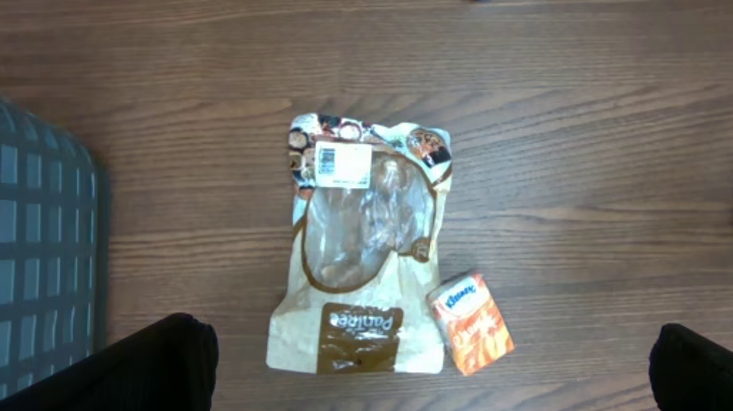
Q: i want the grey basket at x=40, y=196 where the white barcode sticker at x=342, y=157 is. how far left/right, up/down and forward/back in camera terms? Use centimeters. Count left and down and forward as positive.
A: -18.7, -3.0, 9.8
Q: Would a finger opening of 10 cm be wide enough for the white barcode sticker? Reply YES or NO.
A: YES.
